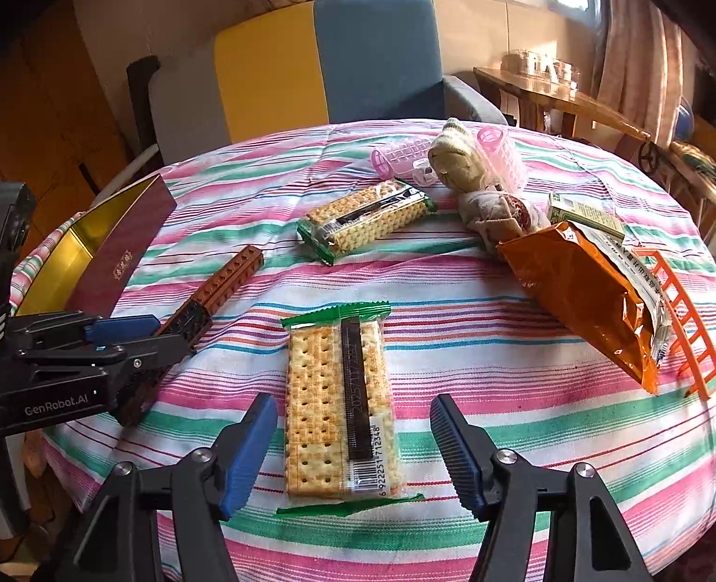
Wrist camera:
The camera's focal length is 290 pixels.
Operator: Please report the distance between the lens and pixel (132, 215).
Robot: 23.7 cm
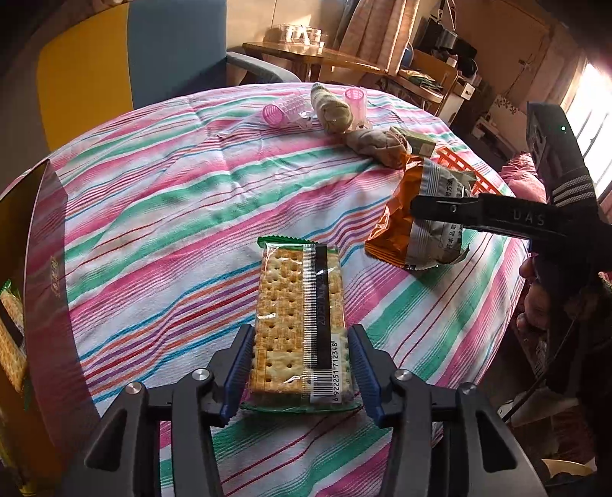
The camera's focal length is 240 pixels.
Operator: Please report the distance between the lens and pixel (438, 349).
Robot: 13.8 cm
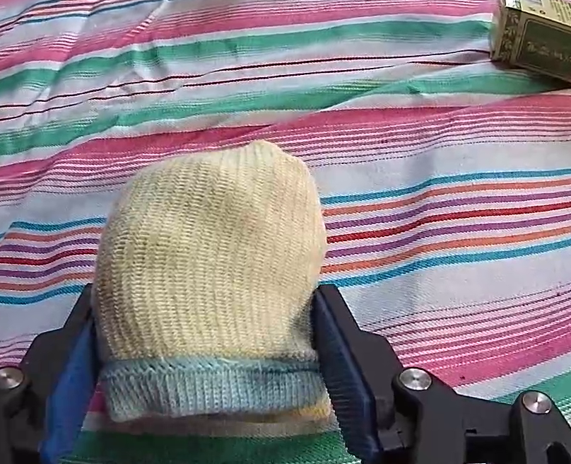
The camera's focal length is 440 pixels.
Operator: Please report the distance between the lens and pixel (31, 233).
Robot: 14.7 cm
